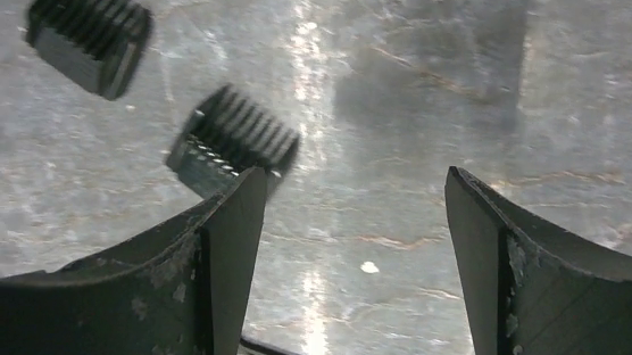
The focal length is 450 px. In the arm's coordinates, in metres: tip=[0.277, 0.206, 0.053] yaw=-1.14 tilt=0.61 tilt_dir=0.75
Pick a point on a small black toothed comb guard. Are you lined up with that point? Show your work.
Small black toothed comb guard: at (89, 30)
Spot straight below the gripper: (378, 137)
Gap right in the image ≈ -0.123 m
Gap up in the image ≈ 0.044 m
Image right, in the arm's axes = (cos(yaw), sin(yaw)) = (cos(-1.14), sin(-1.14)) = (0.418, -0.909)
Image up, in the arm's axes = (-sin(yaw), cos(yaw)) = (0.909, 0.418)
Move = gap right · image right + gap up · image up = -0.123 · (0.418, -0.909) + 0.044 · (0.909, 0.418) = (-0.011, 0.130) m
New position = tip + move = (0.277, 0.206) + (-0.011, 0.130) = (0.266, 0.336) m
Distance to move = √((-0.011)² + 0.130²) = 0.130 m
Lined up (within 0.02 m)? 0.130 ≥ 0.02, so no
